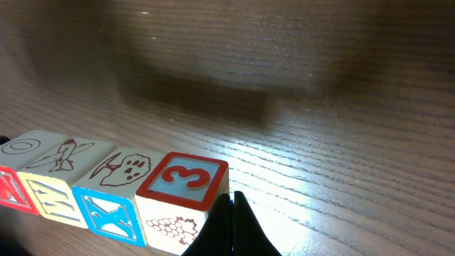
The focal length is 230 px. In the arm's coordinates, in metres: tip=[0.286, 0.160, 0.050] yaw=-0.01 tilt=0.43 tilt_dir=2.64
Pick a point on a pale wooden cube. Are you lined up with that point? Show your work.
Pale wooden cube: at (178, 194)
Going straight down, the gripper lands at: (261, 160)
Offset right in the image: about -0.016 m
Offset up in the image: about 0.009 m (measured in the arm's xy plane; from this camera angle, the point appears below the landing spot)
Image right, in the arm's axes = (cos(yaw), sin(yaw)) = (cos(-0.01), sin(-0.01)) = (1.000, -0.010)
Image up, in the arm's axes = (-sin(yaw), cos(yaw)) = (0.010, 1.000)
Move = offset right * image right + offset up * image up = -0.016 * (1.000, -0.010) + 0.009 * (0.010, 1.000) = (-0.016, 0.009) m
New position = tip + move = (0.286, 0.160) + (-0.016, 0.009) = (0.270, 0.169) m
Distance to move = sqrt((-0.016)^2 + 0.009^2) = 0.018 m
Lined up (within 0.02 m)? 0.018 < 0.02, so yes
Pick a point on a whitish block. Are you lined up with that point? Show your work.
Whitish block: at (104, 189)
Going straight down, the gripper lands at: (261, 160)
Offset right in the image: about -0.048 m
Offset up in the image: about 0.008 m (measured in the arm's xy plane; from this camera angle, the point appears below the landing spot)
Image right, in the arm's axes = (cos(yaw), sin(yaw)) = (cos(-0.01), sin(-0.01)) = (1.000, -0.010)
Image up, in the arm's axes = (-sin(yaw), cos(yaw)) = (0.010, 1.000)
Move = offset right * image right + offset up * image up = -0.048 * (1.000, -0.010) + 0.008 * (0.010, 1.000) = (-0.048, 0.008) m
New position = tip + move = (0.286, 0.160) + (-0.048, 0.008) = (0.238, 0.168) m
Distance to move = sqrt((-0.048)^2 + 0.008^2) = 0.049 m
Lined up (within 0.02 m)? 0.049 >= 0.02, so no
